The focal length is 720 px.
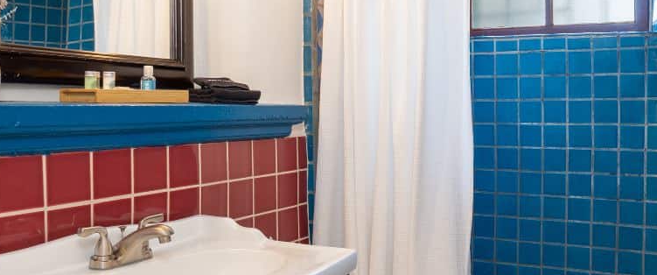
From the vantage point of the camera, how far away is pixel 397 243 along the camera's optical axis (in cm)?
233

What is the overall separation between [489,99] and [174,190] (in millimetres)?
1494

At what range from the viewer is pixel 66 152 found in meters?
1.65

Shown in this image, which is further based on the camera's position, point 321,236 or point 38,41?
point 321,236

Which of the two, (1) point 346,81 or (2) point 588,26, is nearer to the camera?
(1) point 346,81

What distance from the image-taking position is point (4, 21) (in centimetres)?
163

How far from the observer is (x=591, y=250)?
9.24 feet

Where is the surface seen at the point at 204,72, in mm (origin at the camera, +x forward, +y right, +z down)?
(2219, -375, -197)

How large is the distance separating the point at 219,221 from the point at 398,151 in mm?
652

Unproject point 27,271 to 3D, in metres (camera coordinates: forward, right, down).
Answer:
(1.51, -0.61, 0.27)

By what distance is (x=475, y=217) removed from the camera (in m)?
3.00

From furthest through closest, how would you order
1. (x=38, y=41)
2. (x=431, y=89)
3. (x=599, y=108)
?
(x=599, y=108) > (x=431, y=89) > (x=38, y=41)

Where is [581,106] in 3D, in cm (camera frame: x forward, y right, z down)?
(279, 100, -12)

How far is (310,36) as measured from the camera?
8.46 feet

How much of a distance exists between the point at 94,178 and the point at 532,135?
5.90 ft

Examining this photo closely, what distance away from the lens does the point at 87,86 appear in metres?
1.74

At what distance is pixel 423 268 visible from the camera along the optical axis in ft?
7.57

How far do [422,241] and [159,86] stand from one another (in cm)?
95

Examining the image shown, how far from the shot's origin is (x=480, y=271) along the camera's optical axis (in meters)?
3.02

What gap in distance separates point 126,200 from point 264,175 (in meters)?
0.62

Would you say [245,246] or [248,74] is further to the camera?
[248,74]

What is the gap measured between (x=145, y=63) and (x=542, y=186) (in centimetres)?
168

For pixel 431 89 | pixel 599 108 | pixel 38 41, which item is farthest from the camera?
pixel 599 108
